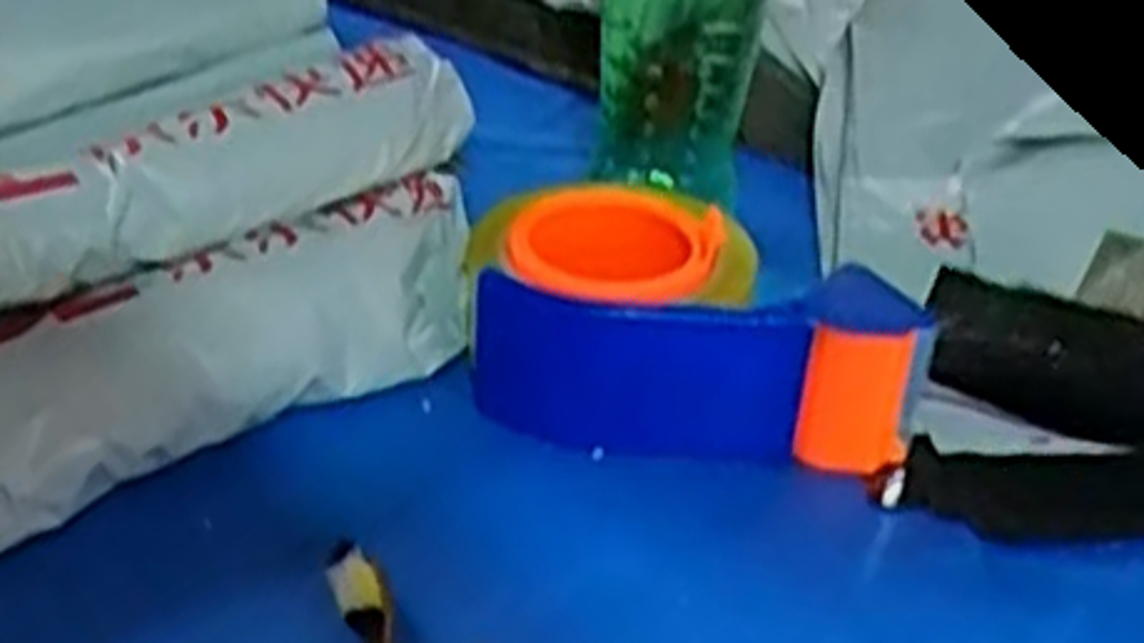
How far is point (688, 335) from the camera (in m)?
0.534
